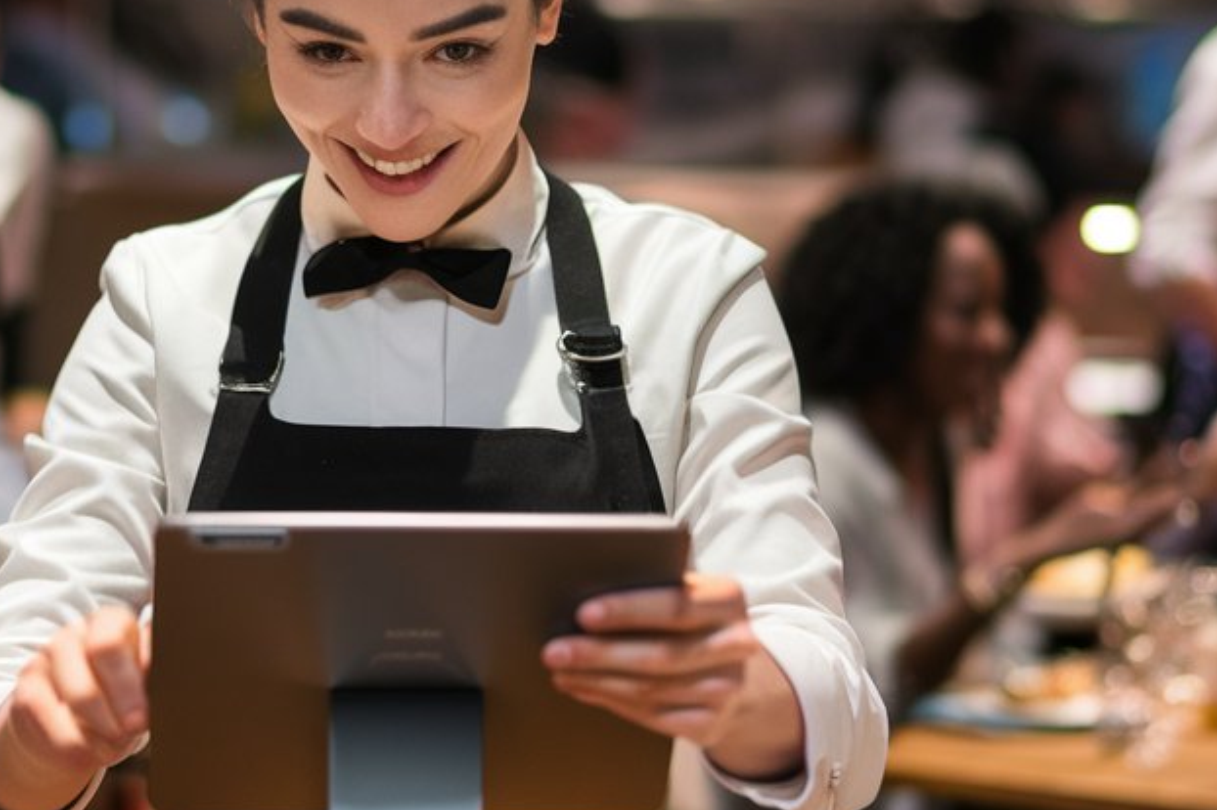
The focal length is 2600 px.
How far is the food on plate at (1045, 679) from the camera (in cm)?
359.2
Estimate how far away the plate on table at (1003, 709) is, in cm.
344.3
